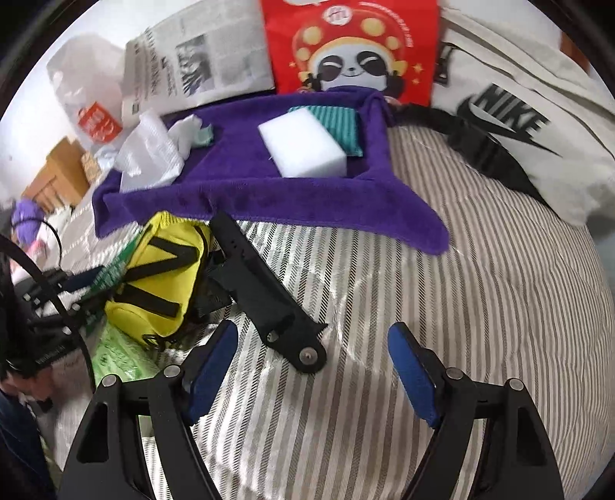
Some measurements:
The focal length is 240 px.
camera to the yellow pouch @ (x=161, y=273) distance pls
Options: 30 cm | 15 cm
Answer:
15 cm
Can you tell how far point (x=406, y=205) is from the camera?
Options: 10 cm | 21 cm | 7 cm | 14 cm
Answer:
14 cm
Does point (x=383, y=400) or point (x=276, y=122) sit farther from the camera?
Options: point (x=383, y=400) | point (x=276, y=122)
Answer:
point (x=276, y=122)
The striped mattress @ (x=480, y=307) is how far from the camera?
Options: 6 cm | 13 cm | 54 cm | 26 cm
Answer:
13 cm
The striped mattress @ (x=480, y=307) to the yellow pouch @ (x=161, y=273), how far?
Options: 23 cm | 42 cm
Answer:
23 cm
From the camera's point of view, is point (x=355, y=225) or point (x=451, y=278) farther away?
Options: point (x=451, y=278) | point (x=355, y=225)
Answer:
point (x=355, y=225)
depth of point (x=262, y=453)
Options: 3 cm | 10 cm | 5 cm
Answer:
10 cm
If I'm looking through this camera, how far away is point (x=188, y=227)?
Options: 5 cm | 9 cm | 17 cm | 3 cm
Answer:
17 cm
